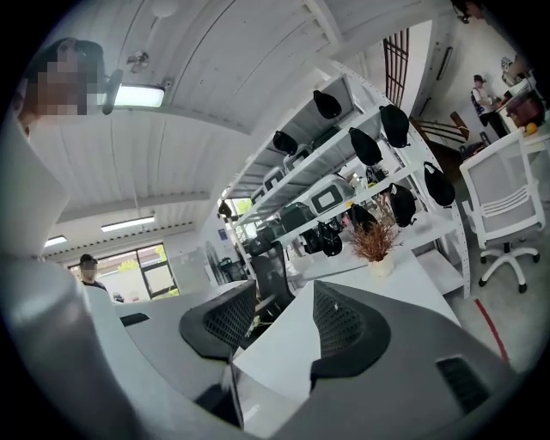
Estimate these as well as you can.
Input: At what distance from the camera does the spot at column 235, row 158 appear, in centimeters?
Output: 245.1cm
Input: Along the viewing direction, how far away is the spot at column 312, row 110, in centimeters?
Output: 90.6cm
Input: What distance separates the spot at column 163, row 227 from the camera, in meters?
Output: 3.447m
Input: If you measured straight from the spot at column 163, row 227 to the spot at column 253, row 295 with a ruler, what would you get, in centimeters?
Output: 505.9cm
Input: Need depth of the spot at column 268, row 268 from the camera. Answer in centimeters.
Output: 114.8cm
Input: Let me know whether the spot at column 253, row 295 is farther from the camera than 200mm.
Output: No
